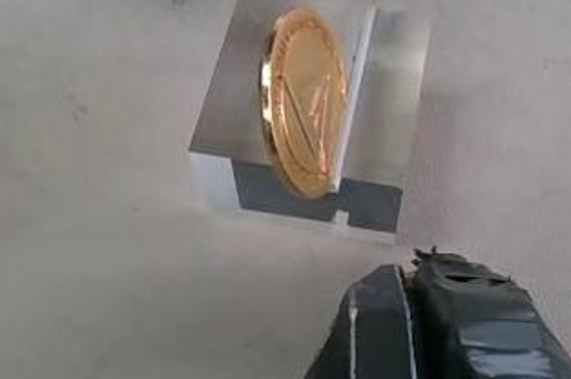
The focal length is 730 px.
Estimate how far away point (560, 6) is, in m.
0.130
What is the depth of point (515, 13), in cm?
13.0
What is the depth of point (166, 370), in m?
0.104
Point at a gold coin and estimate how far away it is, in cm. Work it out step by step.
Pixel: (303, 77)
Edge pixels: (303, 8), (303, 197)
Apparent span = 197 - 8 = 189 px
Real span ≈ 2.5 cm
Distance from the camera = focal length * real span / apparent span = 730 * 2.5 / 189 = 9.7 cm
